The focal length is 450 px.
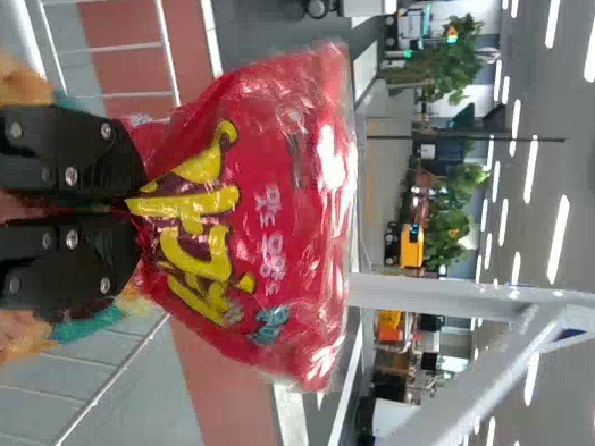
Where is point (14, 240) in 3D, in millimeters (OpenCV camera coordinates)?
(-68, 4, 108)

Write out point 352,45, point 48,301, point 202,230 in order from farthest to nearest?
point 352,45 > point 202,230 > point 48,301

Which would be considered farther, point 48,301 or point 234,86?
point 234,86

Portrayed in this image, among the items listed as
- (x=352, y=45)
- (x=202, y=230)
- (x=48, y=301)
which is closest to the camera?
(x=48, y=301)

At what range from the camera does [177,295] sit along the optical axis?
7.24 inches

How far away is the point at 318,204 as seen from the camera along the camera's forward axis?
199 millimetres

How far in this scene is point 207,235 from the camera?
0.17 m

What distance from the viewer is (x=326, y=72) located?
20.4 cm

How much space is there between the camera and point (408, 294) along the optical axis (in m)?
0.27

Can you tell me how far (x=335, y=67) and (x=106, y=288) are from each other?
13.9 cm

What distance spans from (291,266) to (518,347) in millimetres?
122

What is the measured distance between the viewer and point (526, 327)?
23.2 cm

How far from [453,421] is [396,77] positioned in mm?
7011

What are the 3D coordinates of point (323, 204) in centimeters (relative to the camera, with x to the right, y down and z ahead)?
(1.1, -0.8, 20.1)

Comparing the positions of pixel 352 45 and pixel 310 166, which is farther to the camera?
pixel 352 45

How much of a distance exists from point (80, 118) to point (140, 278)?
0.07 metres

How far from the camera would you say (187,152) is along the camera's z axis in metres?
0.18

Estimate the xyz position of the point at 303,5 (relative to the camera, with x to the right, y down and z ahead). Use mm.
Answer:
(50, -1746, 3493)

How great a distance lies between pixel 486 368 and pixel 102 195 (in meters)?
0.18

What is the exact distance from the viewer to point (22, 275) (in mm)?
112

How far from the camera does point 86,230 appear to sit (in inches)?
5.35

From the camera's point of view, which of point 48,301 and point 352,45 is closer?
point 48,301

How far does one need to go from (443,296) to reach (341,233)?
3.40 inches
